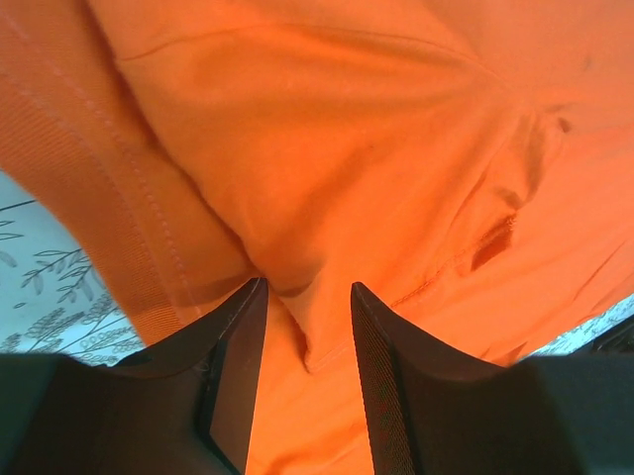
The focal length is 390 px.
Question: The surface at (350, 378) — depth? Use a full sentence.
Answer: From the viewpoint of this photo, the surface at (350, 378) is 9.6 in away.

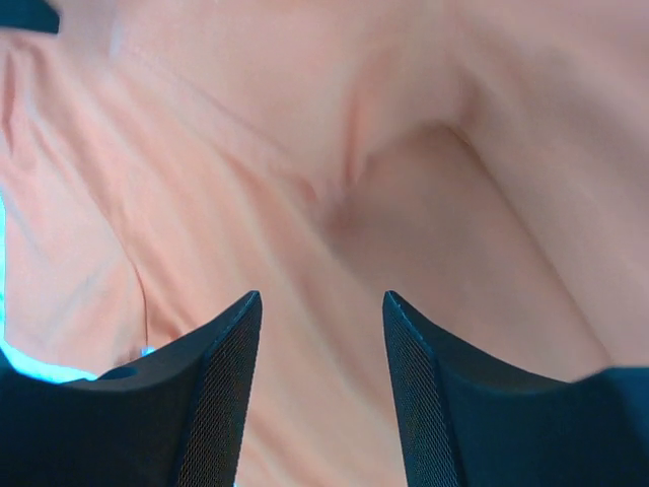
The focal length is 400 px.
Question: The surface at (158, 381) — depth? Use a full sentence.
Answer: From the viewpoint of this photo, the surface at (158, 381) is 2.6 in away.

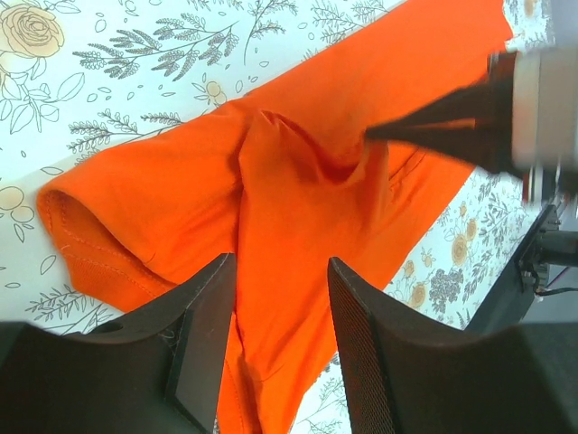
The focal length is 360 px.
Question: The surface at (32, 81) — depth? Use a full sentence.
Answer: From the viewpoint of this photo, the surface at (32, 81) is 7.2 in away.

